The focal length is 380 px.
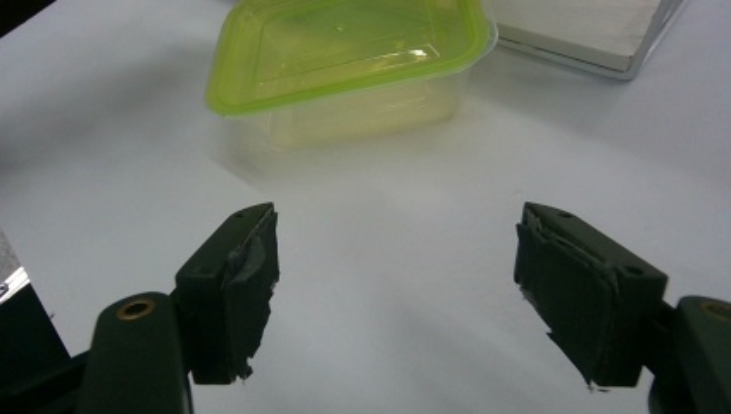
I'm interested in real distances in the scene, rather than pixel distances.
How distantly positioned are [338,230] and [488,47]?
11.6 centimetres

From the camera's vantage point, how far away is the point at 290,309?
0.614ft

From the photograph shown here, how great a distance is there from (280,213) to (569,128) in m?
0.166

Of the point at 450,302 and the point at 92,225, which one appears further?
the point at 92,225

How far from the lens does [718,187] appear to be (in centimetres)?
16.6

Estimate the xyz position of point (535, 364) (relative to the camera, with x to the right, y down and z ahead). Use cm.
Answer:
(6.9, 6.4, 15.1)

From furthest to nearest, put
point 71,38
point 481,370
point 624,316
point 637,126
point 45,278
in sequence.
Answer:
point 71,38
point 45,278
point 637,126
point 481,370
point 624,316

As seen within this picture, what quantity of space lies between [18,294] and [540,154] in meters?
0.324

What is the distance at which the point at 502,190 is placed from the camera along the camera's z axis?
19.0 centimetres

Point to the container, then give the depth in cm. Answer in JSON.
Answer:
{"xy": [345, 52], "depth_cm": 24.5}

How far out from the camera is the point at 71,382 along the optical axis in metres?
0.059

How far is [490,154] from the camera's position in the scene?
202 millimetres

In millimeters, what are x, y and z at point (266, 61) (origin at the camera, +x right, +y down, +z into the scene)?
(-59, -88, 225)

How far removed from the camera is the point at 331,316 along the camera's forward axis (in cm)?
18.1

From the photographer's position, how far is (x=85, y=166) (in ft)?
0.924

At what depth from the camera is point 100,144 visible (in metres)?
0.291
